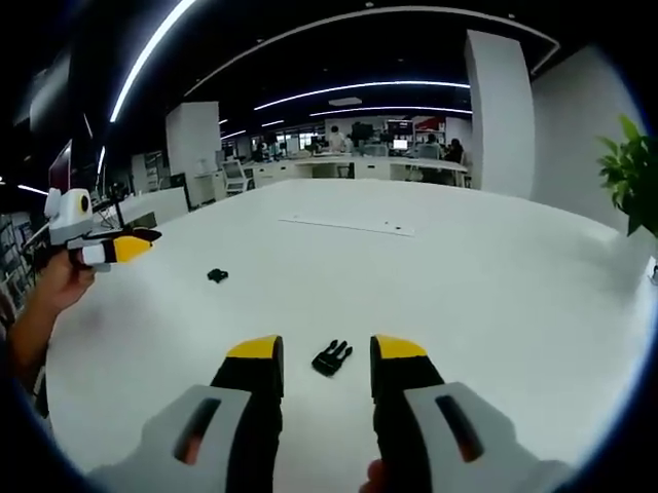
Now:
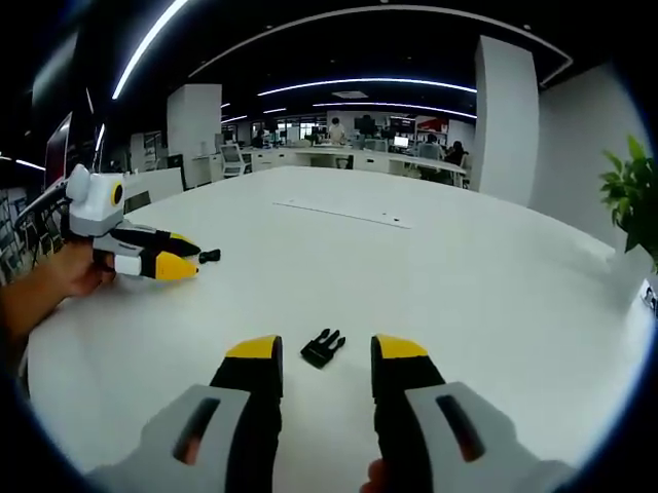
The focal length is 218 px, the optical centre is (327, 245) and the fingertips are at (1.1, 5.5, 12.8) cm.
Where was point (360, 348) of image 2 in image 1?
[364, 356]
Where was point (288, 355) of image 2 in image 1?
[299, 366]
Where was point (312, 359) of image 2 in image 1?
[321, 369]
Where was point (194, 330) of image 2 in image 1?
[205, 345]
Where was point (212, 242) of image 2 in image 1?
[218, 262]
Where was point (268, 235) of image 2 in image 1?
[273, 252]
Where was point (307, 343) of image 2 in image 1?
[318, 354]
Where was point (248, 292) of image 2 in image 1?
[255, 307]
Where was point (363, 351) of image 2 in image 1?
[368, 359]
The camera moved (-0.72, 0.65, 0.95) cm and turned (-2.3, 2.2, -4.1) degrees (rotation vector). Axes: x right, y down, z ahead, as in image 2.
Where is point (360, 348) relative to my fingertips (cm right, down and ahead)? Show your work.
Same point in image 1: (364, 356)
Lens distortion: too large to triangulate
Depth by eye ≈ 14.9 cm
Right of the camera ≈ 2.4 cm
Down from the camera ≈ 7.7 cm
From the fingertips = (right, down, depth) - fingertips = (2.4, 7.7, 14.9) - (1.1, 5.5, 12.8) = (1.3, 2.2, 2.1) cm
If I closed now, would that point be between the fingertips? no
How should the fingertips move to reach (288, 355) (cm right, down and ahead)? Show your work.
Same point in image 1: (299, 366)
Lens distortion: too large to triangulate
Depth by eye ≈ 14.1 cm
Right of the camera ≈ -2.8 cm
Down from the camera ≈ 7.9 cm
From the fingertips = (right, down, depth) - fingertips = (-2.8, 7.9, 14.1) - (1.1, 5.5, 12.8) = (-3.9, 2.4, 1.3) cm
If I closed now, would that point be between the fingertips? no
